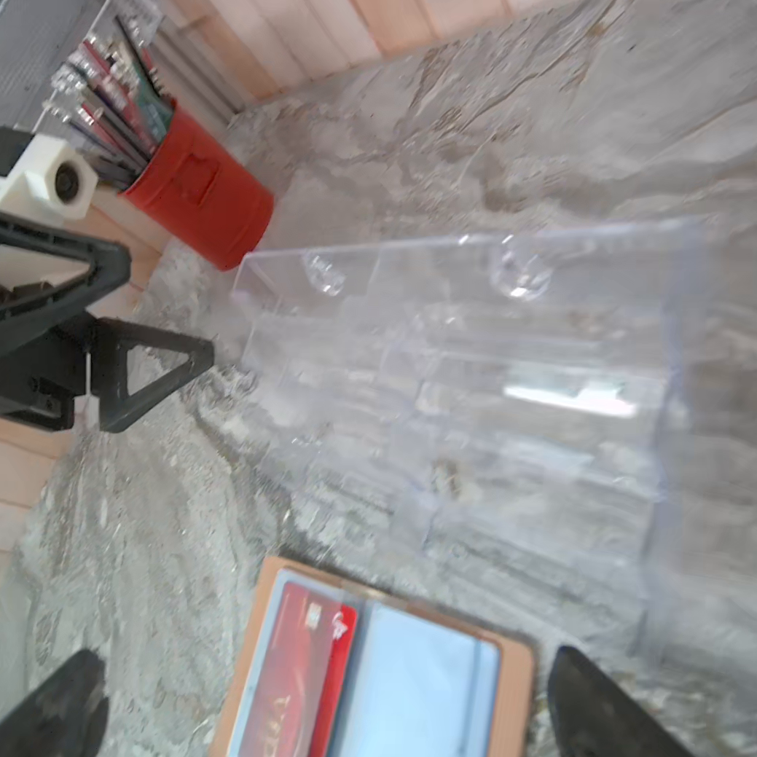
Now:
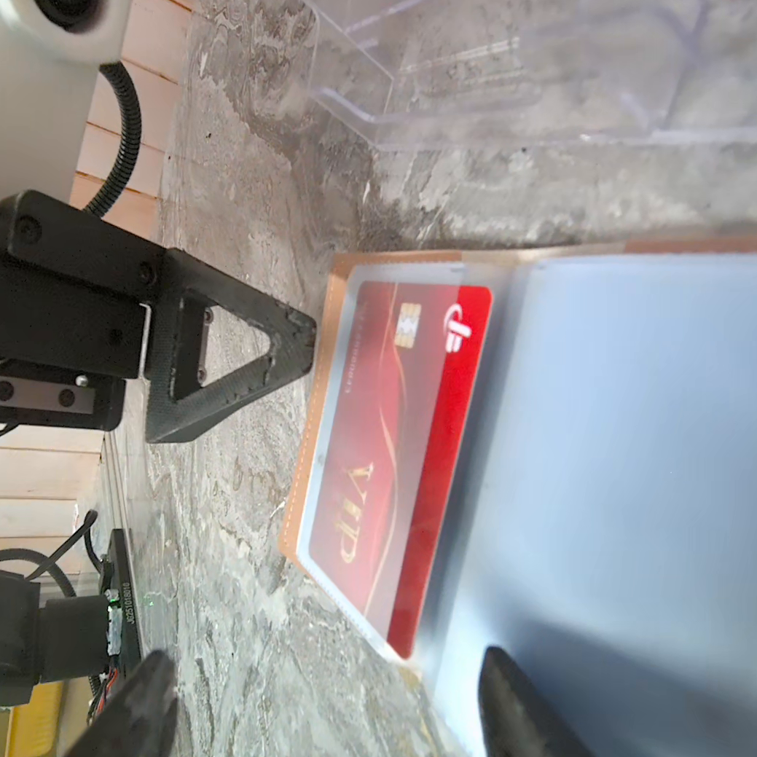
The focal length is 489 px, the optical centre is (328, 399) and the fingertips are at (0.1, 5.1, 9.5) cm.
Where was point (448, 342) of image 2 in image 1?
[334, 632]
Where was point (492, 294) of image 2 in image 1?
[355, 613]
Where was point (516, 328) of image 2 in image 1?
[365, 636]
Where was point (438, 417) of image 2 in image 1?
[328, 676]
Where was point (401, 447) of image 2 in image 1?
[307, 690]
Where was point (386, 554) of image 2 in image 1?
[297, 756]
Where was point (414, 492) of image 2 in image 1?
[313, 720]
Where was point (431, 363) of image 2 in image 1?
[325, 642]
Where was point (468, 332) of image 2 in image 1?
[344, 629]
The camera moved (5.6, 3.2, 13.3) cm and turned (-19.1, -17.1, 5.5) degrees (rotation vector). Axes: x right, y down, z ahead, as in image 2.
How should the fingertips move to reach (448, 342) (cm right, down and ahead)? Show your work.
Same point in image 1: (334, 632)
Lens distortion: small, but non-square pixels can throw off triangulation
Estimated depth ≈ 12.1 cm
Right of the camera = (x - centre x) * depth / focal length = (448 - 328) * 12.1 / 489 = 3.0 cm
Down from the camera = (y - centre y) * depth / focal length = (342 - 399) * 12.1 / 489 = -1.4 cm
Offset = (right, down, depth) - fingertips = (3.0, -1.4, 12.1) - (0.1, 5.1, 9.5) = (2.9, -6.5, 2.6) cm
If I closed now, would that point be between the fingertips? no
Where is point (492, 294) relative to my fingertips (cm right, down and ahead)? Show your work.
Same point in image 1: (355, 613)
Lens distortion: small, but non-square pixels can throw off triangulation
Estimated depth ≈ 11.3 cm
Right of the camera = (x - centre x) * depth / focal length = (492 - 328) * 11.3 / 489 = 3.8 cm
Down from the camera = (y - centre y) * depth / focal length = (294 - 399) * 11.3 / 489 = -2.4 cm
Offset = (right, down, depth) - fingertips = (3.8, -2.4, 11.3) - (0.1, 5.1, 9.5) = (3.7, -7.5, 1.8) cm
If I closed now, would that point be between the fingertips? no
